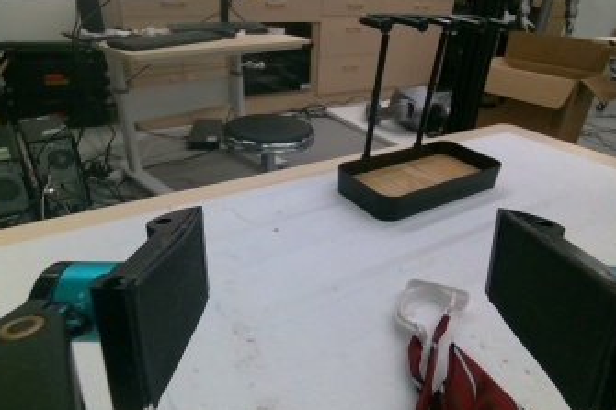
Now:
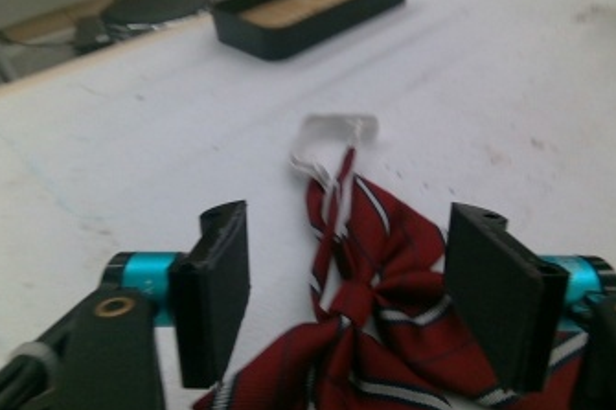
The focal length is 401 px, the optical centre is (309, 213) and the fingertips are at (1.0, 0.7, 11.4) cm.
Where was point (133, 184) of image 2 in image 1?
[271, 305]
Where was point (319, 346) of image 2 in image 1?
out of view
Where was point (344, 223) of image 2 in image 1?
[442, 382]
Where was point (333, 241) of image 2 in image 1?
[431, 395]
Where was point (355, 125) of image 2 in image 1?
[451, 296]
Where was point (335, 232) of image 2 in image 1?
[432, 387]
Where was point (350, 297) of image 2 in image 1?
out of view
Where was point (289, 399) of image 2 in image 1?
out of view
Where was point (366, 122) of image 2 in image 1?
[459, 294]
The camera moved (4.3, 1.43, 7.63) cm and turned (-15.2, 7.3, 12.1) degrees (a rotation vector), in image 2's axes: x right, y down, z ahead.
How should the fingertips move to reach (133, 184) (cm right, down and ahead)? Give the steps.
Match in image 1: (271, 305)
Lens distortion: small
Without the rotation = (271, 305) rotated by (15.2, -7.3, -12.1) degrees = (229, 210)
Disparity in x = 229 - 133 = 96 px
Pixels from centre = 229 - 309 = -80 px
Depth = (focal length · move right - pixels from centre · move ahead) / disparity = (401 · 4.3 - (-80) · 7.63) / 96 = (1724.3 - (-610.4)) / 96 = 2334.7 / 96 = 24.3 cm
Right of the camera = (x - centre x) · depth / focal length = (133 - 309) · 24.3 / 401 = -10.7 cm
Down from the camera = (y - centre y) · depth / focal length = (184 - 213) · 24.3 / 401 = -1.8 cm
From the fingertips = (right, down, depth) - fingertips = (-10.7, -1.8, 24.3) - (1.0, 0.7, 11.4) = (-11.7, -2.5, 12.9) cm
If I closed now, would that point be between the fingertips? no
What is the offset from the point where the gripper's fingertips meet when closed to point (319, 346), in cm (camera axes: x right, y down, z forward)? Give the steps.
Match in image 1: out of view, so can't triangulate
Depth by eye ≈ 13.6 cm
Right of the camera = (x - centre x) · depth / focal length = (319 - 309) · 13.6 / 401 = 0.3 cm
Down from the camera = (y - centre y) · depth / focal length = (346 - 213) · 13.6 / 401 = 4.5 cm
From the fingertips = (right, down, depth) - fingertips = (0.3, 4.5, 13.6) - (1.0, 0.7, 11.4) = (-0.7, 3.8, 2.2) cm
If I closed now, would that point be between the fingertips? no
